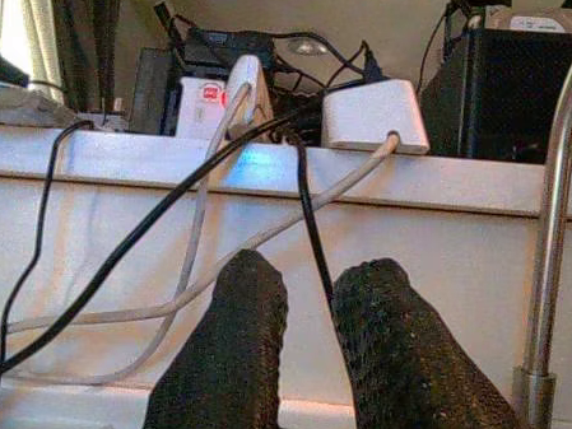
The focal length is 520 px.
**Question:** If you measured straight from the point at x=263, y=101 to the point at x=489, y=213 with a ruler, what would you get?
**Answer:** 204 millimetres

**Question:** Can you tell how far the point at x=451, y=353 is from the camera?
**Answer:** 71 millimetres

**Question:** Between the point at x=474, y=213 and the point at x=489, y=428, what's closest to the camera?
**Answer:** the point at x=489, y=428

